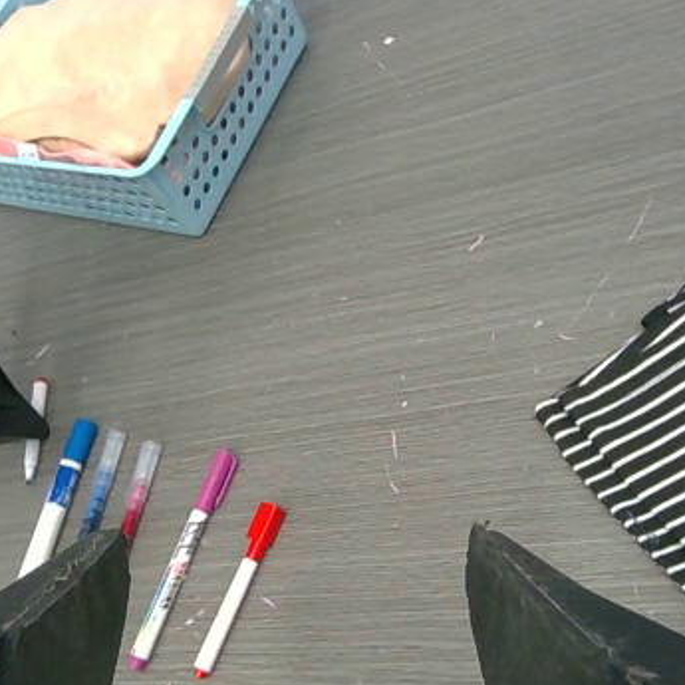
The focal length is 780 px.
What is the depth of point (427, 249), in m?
0.487
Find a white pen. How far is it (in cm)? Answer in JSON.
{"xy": [40, 384], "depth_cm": 58.4}
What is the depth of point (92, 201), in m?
0.594
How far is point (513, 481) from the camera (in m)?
0.406
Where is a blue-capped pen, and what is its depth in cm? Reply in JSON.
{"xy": [116, 439], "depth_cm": 52.9}
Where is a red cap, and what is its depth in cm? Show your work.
Location: (269, 517)
Edges: (250, 556), (275, 504)
Apparent size = sqrt((275 - 250)**2 + (556 - 504)**2) = 58 px
Real size ~ 3.3 cm
Depth = focal length * real size / apparent size = 780 * 3.3 / 58 = 44.4 cm
